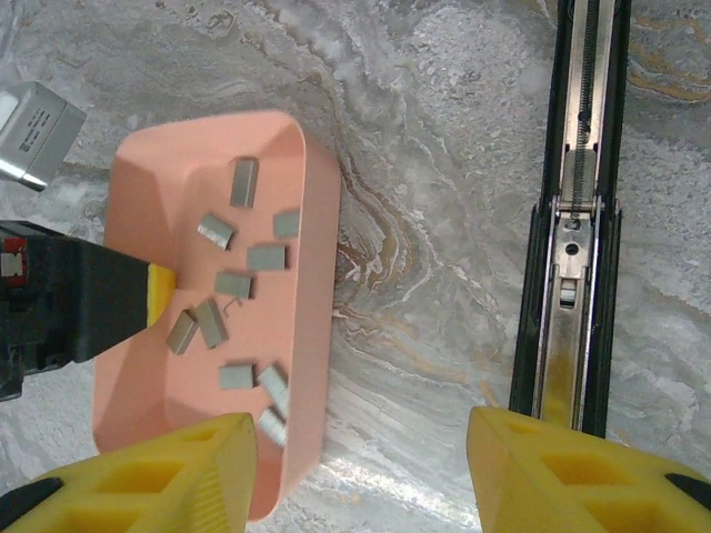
In pixel coordinates, is x of the staples at (267, 258) minus x of the stapler at (572, 222) positive or negative?
A. negative
B. positive
Answer: A
Tap the stapler at (572, 222) on its left side, camera view. Does the stapler at (572, 222) end up closer or farther, relative to the staples at (267, 258)?
A. closer
B. farther
Answer: B
